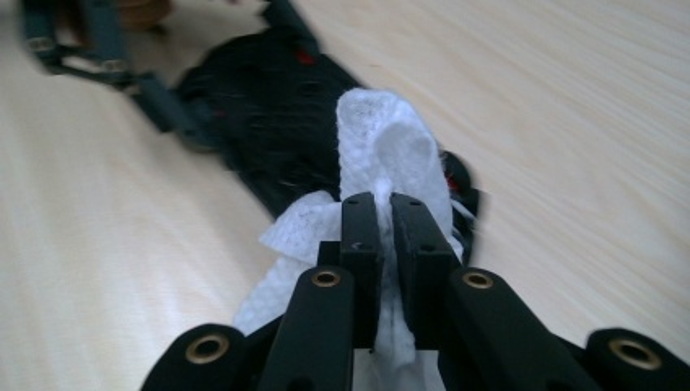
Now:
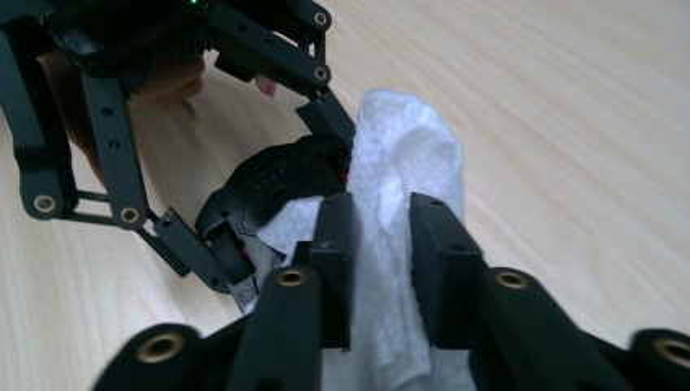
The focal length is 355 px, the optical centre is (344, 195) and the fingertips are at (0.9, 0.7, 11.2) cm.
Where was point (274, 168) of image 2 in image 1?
[241, 51]
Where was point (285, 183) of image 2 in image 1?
[252, 60]
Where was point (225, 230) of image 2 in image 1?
[201, 95]
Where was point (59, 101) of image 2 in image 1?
out of view
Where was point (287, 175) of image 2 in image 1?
[253, 55]
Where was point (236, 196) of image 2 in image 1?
[211, 71]
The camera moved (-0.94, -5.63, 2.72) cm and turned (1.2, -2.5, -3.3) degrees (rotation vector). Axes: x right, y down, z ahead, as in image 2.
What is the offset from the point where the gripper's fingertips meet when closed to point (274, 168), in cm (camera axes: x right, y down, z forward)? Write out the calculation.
In image 1: (241, 51)
Lens distortion: small
With the camera's turn undone = (241, 51) rotated by (-1.2, 2.5, 3.3) degrees = (266, 56)
Disparity in y = 56 - 168 = -112 px
Pixels from centre = 56 - 195 = -139 px
Depth = (focal length * move down - pixels from centre * move ahead) / disparity = (355 * (-5.63) - (-139) * 2.72) / (-112) = (-1998.65 - (-378.08)) / (-112) = -1620.57 / (-112) = 14.5 cm
Right of the camera = (x - centre x) * depth / focal length = (274 - 344) * 14.5 / 355 = -2.9 cm
Down from the camera = (y - centre y) * depth / focal length = (168 - 195) * 14.5 / 355 = -1.1 cm
From the fingertips = (right, down, depth) - fingertips = (-2.9, -1.1, 14.5) - (0.9, 0.7, 11.2) = (-3.8, -1.8, 3.3) cm
Between the fingers? no
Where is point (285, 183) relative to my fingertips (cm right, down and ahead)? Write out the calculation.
In image 1: (252, 60)
Lens distortion: small
With the camera's turn undone = (252, 60) rotated by (-1.2, 2.5, 3.3) degrees = (277, 65)
Disparity in y = 65 - 183 = -118 px
Pixels from centre = 65 - 195 = -130 px
Depth = (focal length * move down - pixels from centre * move ahead) / disparity = (355 * (-5.63) - (-130) * 2.72) / (-118) = (-1998.65 - (-353.6)) / (-118) = -1645.05 / (-118) = 13.9 cm
Right of the camera = (x - centre x) * depth / focal length = (285 - 344) * 13.9 / 355 = -2.3 cm
Down from the camera = (y - centre y) * depth / focal length = (183 - 195) * 13.9 / 355 = -0.5 cm
From the fingertips = (right, down, depth) - fingertips = (-2.3, -0.5, 13.9) - (0.9, 0.7, 11.2) = (-3.2, -1.2, 2.7) cm
Between the fingers? no
